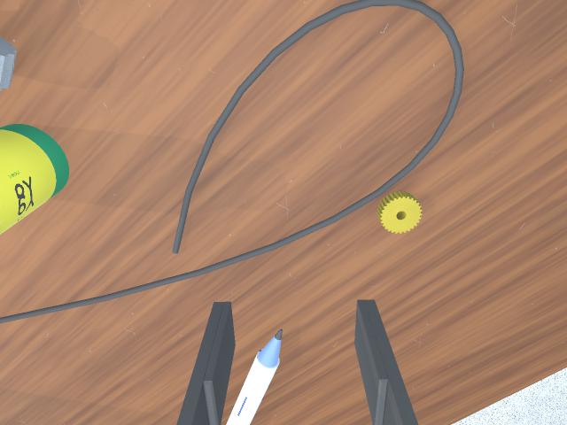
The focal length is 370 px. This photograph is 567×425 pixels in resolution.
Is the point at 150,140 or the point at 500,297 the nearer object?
the point at 150,140

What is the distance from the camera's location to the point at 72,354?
0.967 ft

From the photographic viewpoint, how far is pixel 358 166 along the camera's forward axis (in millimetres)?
227

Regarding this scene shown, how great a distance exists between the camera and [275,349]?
0.902ft

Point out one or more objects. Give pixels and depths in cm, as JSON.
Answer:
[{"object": "marker", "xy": [256, 382], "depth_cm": 28.5}, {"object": "gear", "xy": [405, 215], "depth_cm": 23.3}]

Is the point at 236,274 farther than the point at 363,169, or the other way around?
the point at 236,274

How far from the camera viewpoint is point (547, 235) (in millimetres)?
250

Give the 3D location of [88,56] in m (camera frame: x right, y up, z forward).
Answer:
(-0.106, 0.084, 0.198)

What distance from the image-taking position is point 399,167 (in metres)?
0.23

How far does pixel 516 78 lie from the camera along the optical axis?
20.4 centimetres

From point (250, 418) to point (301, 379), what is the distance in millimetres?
53

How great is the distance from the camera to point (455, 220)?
244 mm

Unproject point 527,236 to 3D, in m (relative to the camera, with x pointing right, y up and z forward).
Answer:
(0.167, -0.017, 0.250)

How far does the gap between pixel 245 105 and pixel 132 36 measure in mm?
68

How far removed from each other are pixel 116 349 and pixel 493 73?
0.33 m

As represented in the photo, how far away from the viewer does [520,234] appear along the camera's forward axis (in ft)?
0.82

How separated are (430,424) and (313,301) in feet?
0.60
